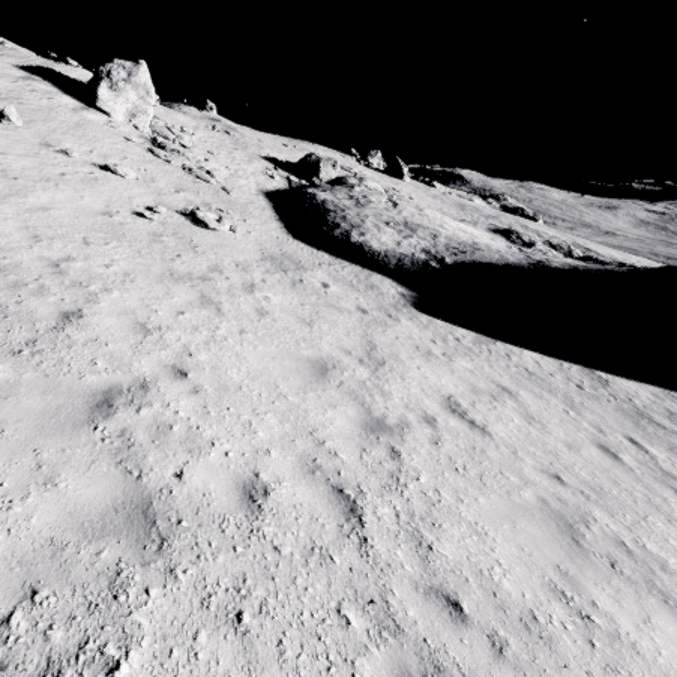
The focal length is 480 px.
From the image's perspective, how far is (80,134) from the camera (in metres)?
18.1

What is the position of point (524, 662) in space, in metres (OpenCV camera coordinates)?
(1.47, 2.59, 4.28)

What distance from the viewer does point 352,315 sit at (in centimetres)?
1269

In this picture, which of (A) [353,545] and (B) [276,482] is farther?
(B) [276,482]

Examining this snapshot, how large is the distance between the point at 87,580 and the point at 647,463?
10.5 metres

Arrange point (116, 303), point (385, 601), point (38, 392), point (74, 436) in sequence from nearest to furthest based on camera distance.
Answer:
point (385, 601)
point (74, 436)
point (38, 392)
point (116, 303)

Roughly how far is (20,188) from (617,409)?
659 inches

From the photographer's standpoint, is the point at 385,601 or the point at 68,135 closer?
the point at 385,601

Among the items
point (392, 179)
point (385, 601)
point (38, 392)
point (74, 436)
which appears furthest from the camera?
point (392, 179)

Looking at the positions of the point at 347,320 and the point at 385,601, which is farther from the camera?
the point at 347,320

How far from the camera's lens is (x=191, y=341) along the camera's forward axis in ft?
24.8

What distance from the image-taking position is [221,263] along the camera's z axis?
12581mm

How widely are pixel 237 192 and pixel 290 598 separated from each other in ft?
69.1

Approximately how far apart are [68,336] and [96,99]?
21.5 m

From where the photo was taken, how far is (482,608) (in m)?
4.66

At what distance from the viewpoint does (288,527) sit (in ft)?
15.2

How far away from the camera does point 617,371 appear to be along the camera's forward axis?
61.5 ft

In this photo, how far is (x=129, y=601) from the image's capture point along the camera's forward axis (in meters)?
3.34

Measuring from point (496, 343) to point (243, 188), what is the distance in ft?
48.4

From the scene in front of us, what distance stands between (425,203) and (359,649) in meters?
48.1

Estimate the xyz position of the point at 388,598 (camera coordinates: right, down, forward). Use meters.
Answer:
(0.39, 2.18, 4.33)

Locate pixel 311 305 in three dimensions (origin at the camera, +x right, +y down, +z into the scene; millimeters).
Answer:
(-730, -874, 12151)

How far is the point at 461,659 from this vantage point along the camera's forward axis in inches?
160
